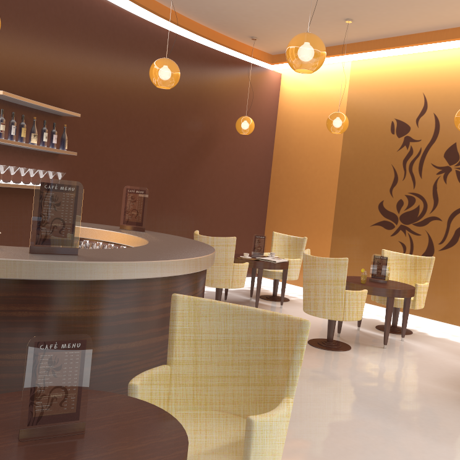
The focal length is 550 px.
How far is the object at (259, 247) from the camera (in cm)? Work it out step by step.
Edge pixels: (259, 235), (257, 256)
Physical size ≈ 29.7 cm
Size in pixels = √((259 − 257)² + (256 − 235)²) = 21 px
Distance = focal length × physical size ÷ size in pixels = 550 × 29.7 ÷ 21 = 777.9 cm
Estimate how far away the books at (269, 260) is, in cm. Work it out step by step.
Edge pixels: (256, 257), (286, 262)
Physical size ≈ 42.6 cm
Size in pixels = √((286 − 256)² + (262 − 257)²) = 30 px
Distance = focal length × physical size ÷ size in pixels = 550 × 42.6 ÷ 30 = 781.0 cm
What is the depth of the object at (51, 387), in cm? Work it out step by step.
Edge pixels: (61, 335), (51, 437)
Physical size ≈ 33.6 cm
Size in pixels = √((61 − 51)² + (437 − 335)²) = 102 px
Distance = focal length × physical size ÷ size in pixels = 550 × 33.6 ÷ 102 = 181.2 cm
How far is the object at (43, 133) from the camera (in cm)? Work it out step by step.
Edge pixels: (45, 120), (43, 146)
Physical size ≈ 28.9 cm
Size in pixels = √((45 − 43)² + (146 − 120)²) = 26 px
Distance = focal length × physical size ÷ size in pixels = 550 × 28.9 ÷ 26 = 611.3 cm
